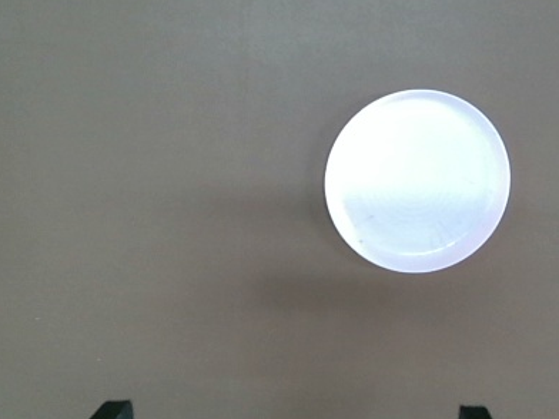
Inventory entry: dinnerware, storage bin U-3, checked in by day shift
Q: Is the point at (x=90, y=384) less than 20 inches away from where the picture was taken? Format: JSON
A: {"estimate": false}
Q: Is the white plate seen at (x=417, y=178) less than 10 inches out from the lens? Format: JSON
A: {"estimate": false}
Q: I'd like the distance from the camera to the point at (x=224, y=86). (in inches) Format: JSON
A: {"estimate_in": 21.9}
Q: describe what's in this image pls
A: A white plate sits on a plain grey-brown surface, with two dark gripper tips just visible at the bottom edge.
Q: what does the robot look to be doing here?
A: The gripper is open above the surface and empty, possibly about to pick something up, but the photo doesn't make the task clear.
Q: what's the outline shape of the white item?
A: Round, a circle
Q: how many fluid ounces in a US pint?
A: There are 16 US fluid ounces in a US pint.
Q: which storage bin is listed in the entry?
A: The entry lists storage bin U-3.
